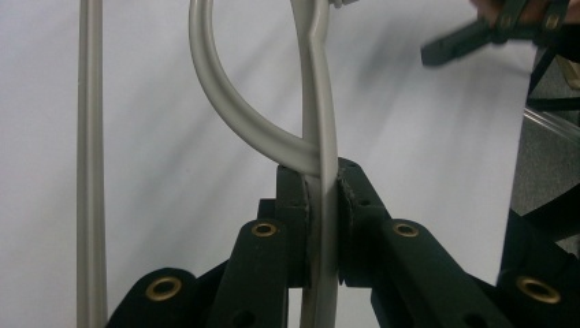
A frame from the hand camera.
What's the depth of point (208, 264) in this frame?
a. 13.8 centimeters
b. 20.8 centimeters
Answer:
b
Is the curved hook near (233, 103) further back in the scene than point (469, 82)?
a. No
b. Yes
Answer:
a
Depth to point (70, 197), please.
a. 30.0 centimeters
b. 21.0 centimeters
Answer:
b
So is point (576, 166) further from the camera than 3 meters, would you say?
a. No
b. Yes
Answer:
a
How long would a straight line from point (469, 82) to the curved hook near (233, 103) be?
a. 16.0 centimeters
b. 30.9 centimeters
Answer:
b
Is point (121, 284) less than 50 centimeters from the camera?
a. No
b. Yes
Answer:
b
